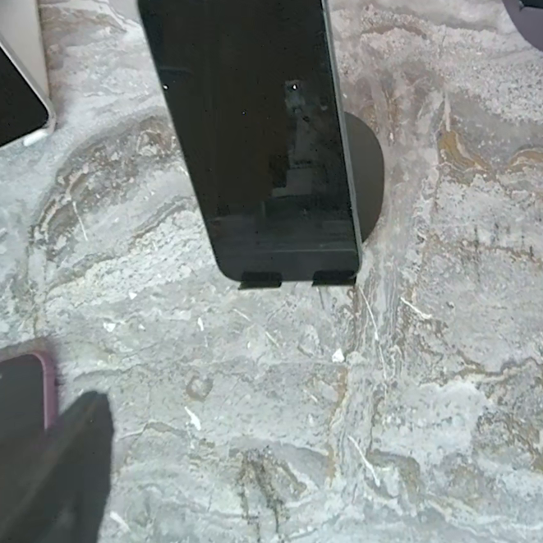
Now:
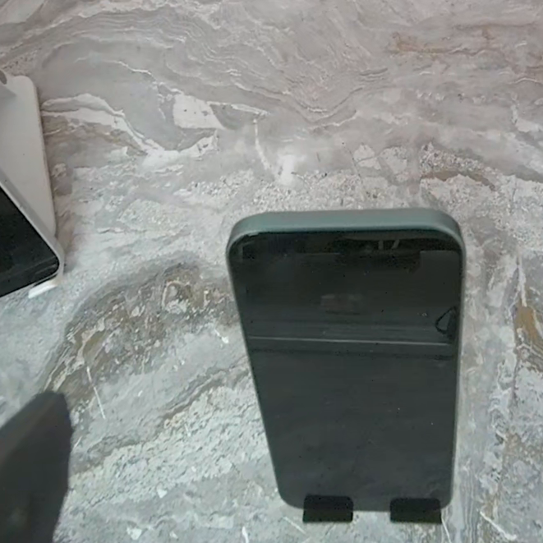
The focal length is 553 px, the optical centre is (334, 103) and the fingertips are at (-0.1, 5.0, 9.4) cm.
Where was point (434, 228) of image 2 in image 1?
out of view
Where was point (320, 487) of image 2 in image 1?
[254, 263]
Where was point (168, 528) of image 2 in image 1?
[137, 322]
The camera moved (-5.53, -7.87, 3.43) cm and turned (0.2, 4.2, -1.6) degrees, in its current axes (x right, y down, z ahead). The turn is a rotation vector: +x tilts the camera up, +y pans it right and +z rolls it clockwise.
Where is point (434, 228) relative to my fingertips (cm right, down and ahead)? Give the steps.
Same point in image 1: out of view, so can't triangulate
Depth by eye ≈ 15.6 cm
Right of the camera ≈ 2.8 cm
Down from the camera ≈ 3.3 cm
Offset = (right, down, depth) − fingertips = (2.8, 3.3, 15.6) − (-0.1, 5.0, 9.4) = (2.9, -1.7, 6.2) cm
Would closing now pinch that exact spot? no
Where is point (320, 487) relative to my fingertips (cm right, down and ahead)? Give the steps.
Same point in image 1: (254, 263)
Lens distortion: small
Corrected for the turn = (254, 263) rotated by (-0.2, -4.2, 1.6) degrees = (207, 264)
Disparity in y = 264 − 487 = -223 px
Pixels from centre = 264 − 103 = 161 px
Depth = (focal length × move down − pixels from centre × move ahead) / disparity = (553 × (-7.87) − 161 × 3.43) / (-223) = (-4352.11 − 552.23) / (-223) = -4904.34 / (-223) = 22.0 cm
Right of the camera ≈ -0.5 cm
Down from the camera ≈ 14.3 cm
Offset = (right, down, depth) − fingertips = (-0.5, 14.3, 22.0) − (-0.1, 5.0, 9.4) = (-0.4, 9.3, 12.6) cm
Would closing now pinch that exact spot? no
